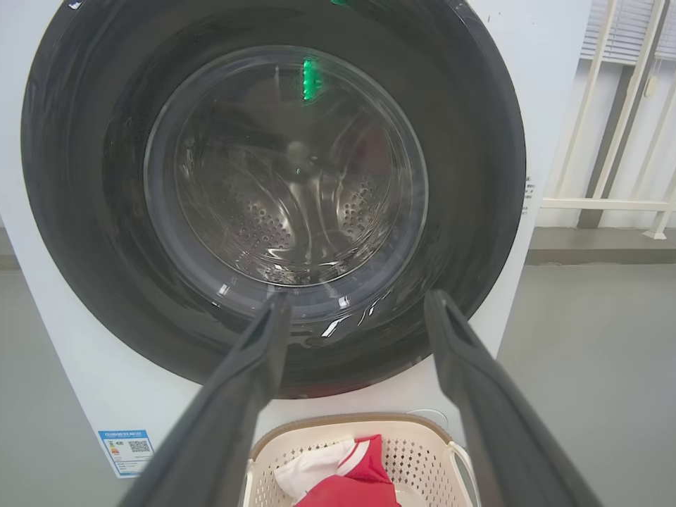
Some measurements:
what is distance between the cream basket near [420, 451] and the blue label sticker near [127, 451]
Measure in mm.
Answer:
439 millimeters
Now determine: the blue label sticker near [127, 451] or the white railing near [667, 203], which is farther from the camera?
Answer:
the white railing
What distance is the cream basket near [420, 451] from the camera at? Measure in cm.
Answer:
51.8 centimeters
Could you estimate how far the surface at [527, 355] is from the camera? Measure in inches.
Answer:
33.3 inches
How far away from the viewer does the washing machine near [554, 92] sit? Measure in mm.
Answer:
347 millimeters
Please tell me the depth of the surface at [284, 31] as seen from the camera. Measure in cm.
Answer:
28.9 centimeters
